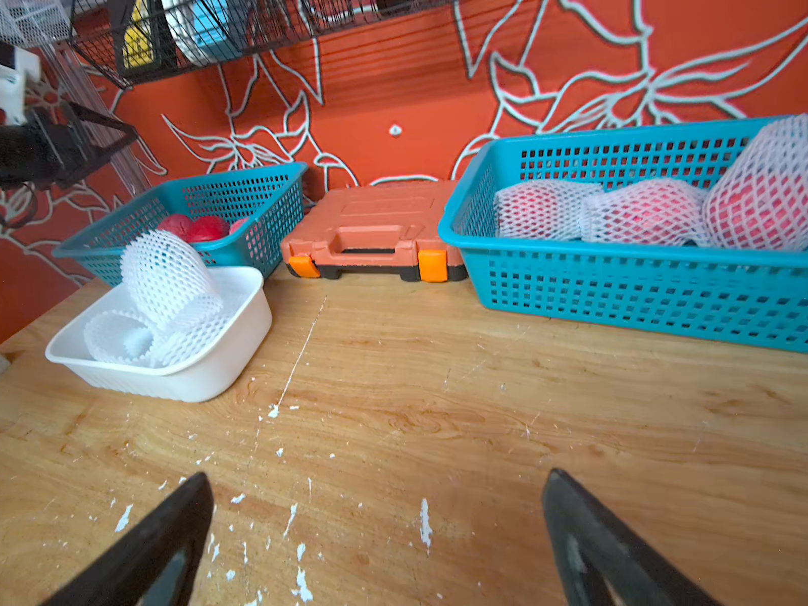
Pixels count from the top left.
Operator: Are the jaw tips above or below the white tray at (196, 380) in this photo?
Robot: The jaw tips appear below the white tray at (196, 380) in the photo.
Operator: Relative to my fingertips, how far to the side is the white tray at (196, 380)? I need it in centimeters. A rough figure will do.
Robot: To line the gripper up with the white tray at (196, 380), it needs to move 19 centimeters left.
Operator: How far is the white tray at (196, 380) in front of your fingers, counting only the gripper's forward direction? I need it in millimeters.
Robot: The approach-axis offset between the TCP and the white tray at (196, 380) is 210 millimeters.
